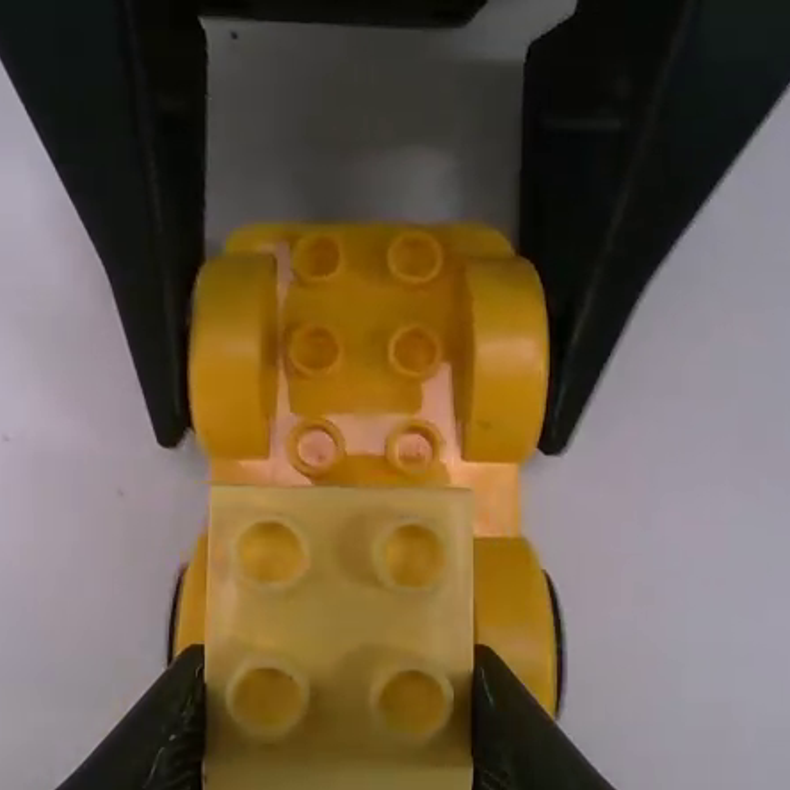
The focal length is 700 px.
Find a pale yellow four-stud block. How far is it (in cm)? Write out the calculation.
Pixel: (342, 596)
Opposite edges: (205, 661), (470, 664)
Apparent span = √((470 - 205)² + (664 - 661)²) = 265 px
Real span ≈ 3.2 cm
Depth = focal length · real span / apparent span = 700 · 3.2 / 265 = 8.5 cm
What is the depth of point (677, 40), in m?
0.083
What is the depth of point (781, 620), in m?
0.130
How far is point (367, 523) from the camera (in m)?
0.085
